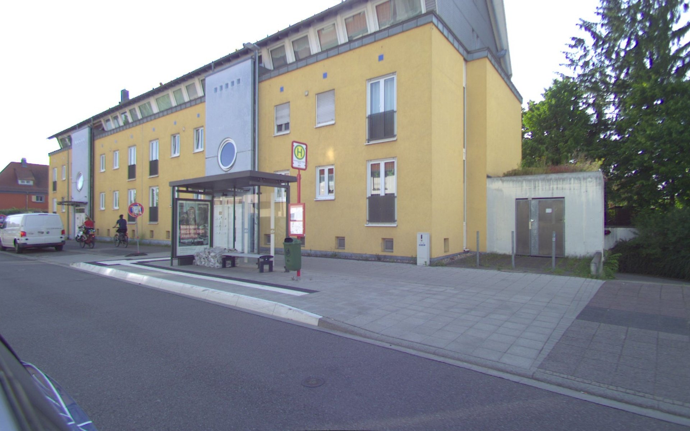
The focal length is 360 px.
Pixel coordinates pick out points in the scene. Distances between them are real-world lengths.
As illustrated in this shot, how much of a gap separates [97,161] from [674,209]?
3793cm

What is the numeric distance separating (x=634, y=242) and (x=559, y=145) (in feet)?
24.0

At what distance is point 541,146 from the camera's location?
76.3ft

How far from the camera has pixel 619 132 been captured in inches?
886

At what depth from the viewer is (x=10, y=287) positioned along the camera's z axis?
847 centimetres

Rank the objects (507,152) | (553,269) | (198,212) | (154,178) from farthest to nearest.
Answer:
(154,178) > (507,152) > (198,212) > (553,269)

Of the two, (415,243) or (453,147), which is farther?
(453,147)

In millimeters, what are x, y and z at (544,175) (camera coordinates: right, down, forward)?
(7007, -1289, 12284)

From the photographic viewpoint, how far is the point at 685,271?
55.6 ft

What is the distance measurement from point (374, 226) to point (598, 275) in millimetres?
6282

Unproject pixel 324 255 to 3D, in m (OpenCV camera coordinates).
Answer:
(-0.57, 1.52, 13.60)

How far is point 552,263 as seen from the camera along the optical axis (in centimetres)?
1107

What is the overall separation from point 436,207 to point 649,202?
1835 cm

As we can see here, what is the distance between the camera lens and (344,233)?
13061 mm

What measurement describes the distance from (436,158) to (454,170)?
63.7 inches

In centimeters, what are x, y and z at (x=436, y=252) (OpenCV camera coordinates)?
(303, 115, 1122)

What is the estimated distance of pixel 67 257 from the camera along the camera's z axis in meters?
15.9

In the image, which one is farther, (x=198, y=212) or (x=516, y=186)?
(x=516, y=186)

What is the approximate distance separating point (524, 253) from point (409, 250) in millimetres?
4436

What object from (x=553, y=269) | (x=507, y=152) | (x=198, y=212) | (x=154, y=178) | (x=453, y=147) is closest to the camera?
(x=553, y=269)

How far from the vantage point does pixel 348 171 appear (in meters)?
13.0

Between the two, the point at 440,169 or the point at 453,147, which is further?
the point at 453,147

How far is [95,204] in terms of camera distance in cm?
2734
